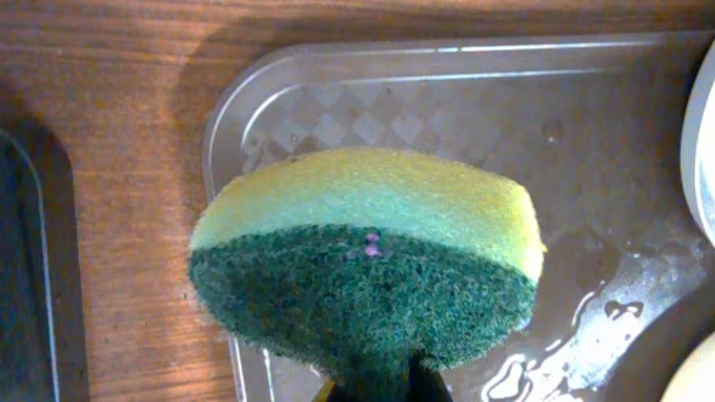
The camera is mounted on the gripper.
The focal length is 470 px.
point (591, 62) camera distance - 22 centimeters
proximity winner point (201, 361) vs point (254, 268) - Point (254, 268)
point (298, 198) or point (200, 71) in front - Point (298, 198)
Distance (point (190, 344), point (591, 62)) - 24 centimeters
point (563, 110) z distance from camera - 22 centimeters
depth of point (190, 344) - 22 centimeters
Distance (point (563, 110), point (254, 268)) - 20 centimeters
